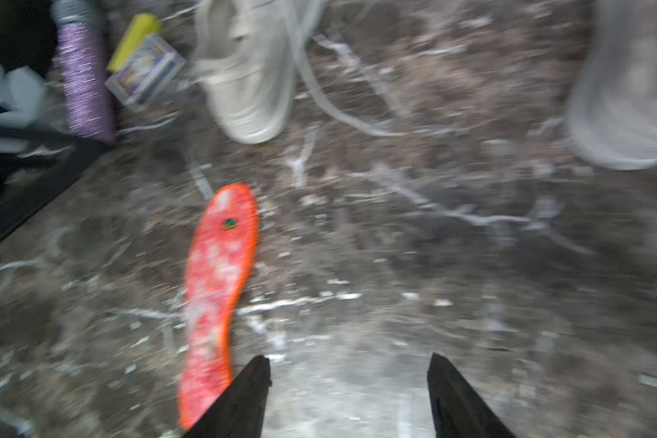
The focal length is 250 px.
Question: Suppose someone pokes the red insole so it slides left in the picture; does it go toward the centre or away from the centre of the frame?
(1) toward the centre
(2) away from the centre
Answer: 2

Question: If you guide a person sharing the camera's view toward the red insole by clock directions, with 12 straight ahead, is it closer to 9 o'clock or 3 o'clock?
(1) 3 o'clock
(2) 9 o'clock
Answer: 2

